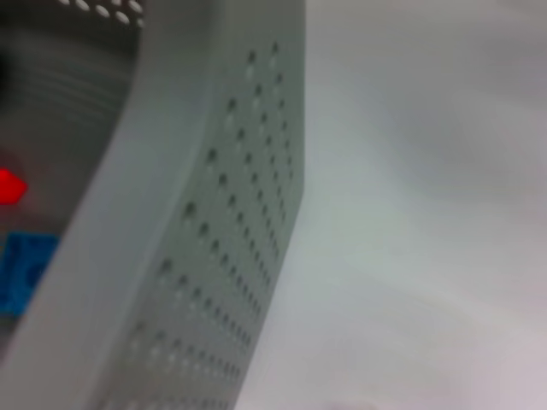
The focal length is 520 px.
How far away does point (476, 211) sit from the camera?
0.699ft

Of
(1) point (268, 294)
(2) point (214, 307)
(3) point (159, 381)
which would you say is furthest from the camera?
(1) point (268, 294)

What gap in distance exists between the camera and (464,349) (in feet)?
0.640

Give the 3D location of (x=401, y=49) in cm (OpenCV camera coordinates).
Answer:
(6.2, -7.4, 24.4)

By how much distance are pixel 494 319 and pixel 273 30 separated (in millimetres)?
151

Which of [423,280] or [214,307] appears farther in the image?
[423,280]

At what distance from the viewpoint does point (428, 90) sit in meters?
0.235

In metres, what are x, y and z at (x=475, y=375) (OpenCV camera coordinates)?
(0.076, 0.061, 0.191)

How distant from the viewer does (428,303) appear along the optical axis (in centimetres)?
20.2

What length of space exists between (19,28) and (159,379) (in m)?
0.225

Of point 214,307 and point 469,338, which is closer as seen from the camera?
point 214,307

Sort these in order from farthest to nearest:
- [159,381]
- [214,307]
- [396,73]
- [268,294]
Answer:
[396,73] → [268,294] → [214,307] → [159,381]

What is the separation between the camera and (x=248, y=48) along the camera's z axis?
0.280ft

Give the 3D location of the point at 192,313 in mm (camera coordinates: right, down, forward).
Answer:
(-15, 20, 101)

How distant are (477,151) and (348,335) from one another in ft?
0.314

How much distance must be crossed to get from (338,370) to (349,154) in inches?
3.56

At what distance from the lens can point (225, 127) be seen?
87 mm

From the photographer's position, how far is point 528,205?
0.696 feet

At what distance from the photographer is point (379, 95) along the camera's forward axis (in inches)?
9.29

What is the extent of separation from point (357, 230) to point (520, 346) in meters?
0.073

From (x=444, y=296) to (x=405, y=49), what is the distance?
11.6cm

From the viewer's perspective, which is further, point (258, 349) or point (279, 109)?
point (258, 349)

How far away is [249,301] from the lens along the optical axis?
160 millimetres
